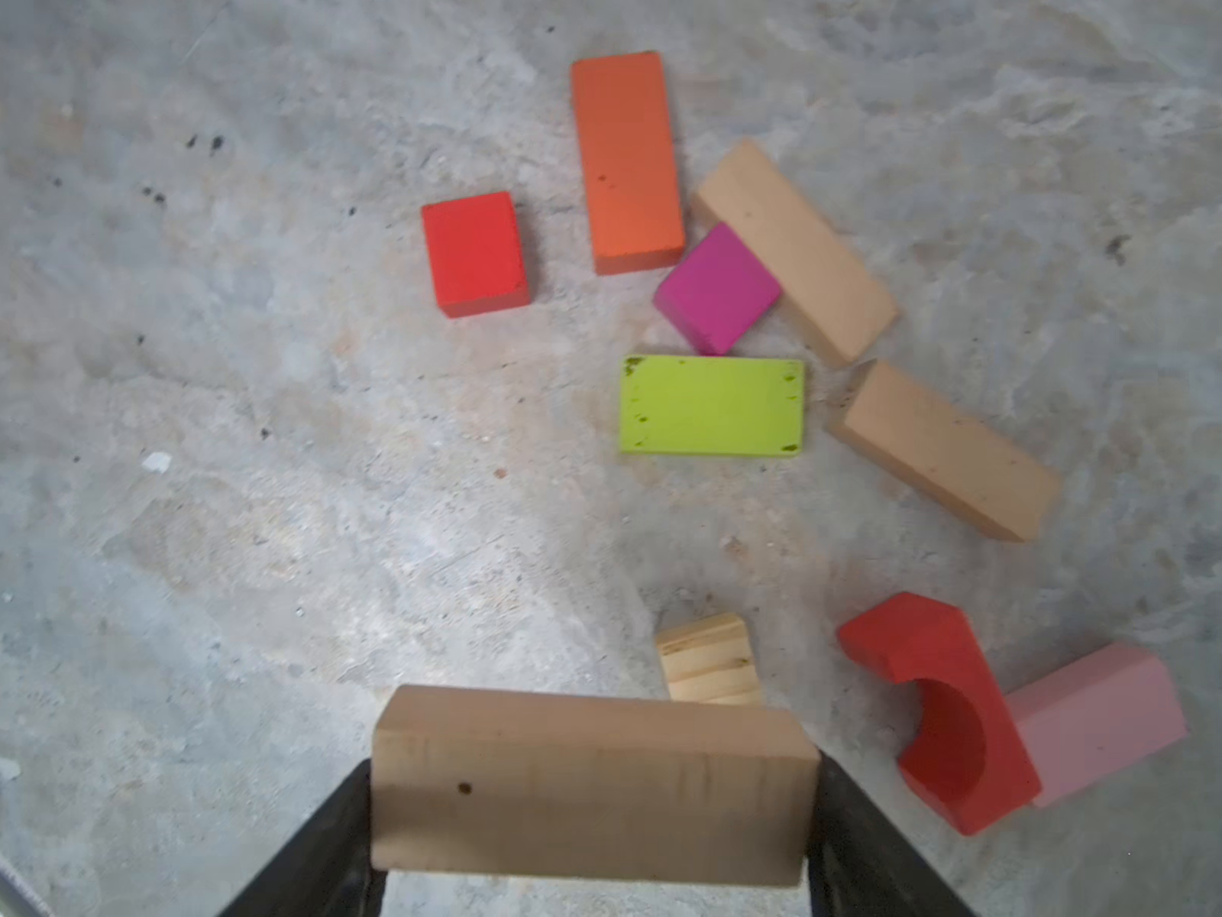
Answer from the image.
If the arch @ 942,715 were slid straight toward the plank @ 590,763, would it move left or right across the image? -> Left
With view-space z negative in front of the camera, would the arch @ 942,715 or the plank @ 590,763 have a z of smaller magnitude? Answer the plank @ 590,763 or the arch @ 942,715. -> The plank
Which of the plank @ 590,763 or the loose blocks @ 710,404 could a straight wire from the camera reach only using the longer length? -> The loose blocks
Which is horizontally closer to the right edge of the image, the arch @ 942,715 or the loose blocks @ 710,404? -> The arch
